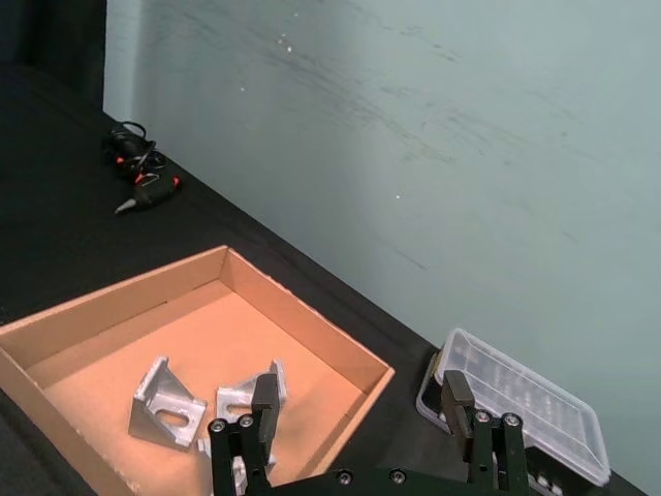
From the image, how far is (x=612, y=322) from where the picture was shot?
603mm

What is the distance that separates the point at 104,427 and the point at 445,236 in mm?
580

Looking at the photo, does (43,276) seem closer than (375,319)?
Yes

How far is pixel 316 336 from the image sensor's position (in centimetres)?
37.4

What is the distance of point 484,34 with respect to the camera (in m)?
0.594

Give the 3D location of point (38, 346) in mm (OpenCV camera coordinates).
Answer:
(-191, 64, 265)

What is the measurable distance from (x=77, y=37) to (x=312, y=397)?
874mm

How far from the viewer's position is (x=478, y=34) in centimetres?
59.8

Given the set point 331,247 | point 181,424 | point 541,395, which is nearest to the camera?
point 181,424

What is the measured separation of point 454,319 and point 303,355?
442mm

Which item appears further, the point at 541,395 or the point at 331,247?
the point at 331,247

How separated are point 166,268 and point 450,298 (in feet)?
1.732

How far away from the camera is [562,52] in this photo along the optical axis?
0.551 metres

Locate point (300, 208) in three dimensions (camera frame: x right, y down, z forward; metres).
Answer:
(-0.061, -0.085, 0.849)

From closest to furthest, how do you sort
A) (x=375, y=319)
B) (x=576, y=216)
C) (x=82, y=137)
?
(x=375, y=319) < (x=82, y=137) < (x=576, y=216)

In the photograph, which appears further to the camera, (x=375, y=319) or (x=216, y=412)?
(x=375, y=319)

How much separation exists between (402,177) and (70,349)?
1.855 feet

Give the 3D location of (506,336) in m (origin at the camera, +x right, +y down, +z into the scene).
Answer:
(0.303, 0.150, 0.693)

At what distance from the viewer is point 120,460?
24.2cm

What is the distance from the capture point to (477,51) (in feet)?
1.983

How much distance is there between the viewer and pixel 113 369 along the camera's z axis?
28.8 centimetres

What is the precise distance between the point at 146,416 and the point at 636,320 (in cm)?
65.5

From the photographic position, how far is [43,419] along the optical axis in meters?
0.230
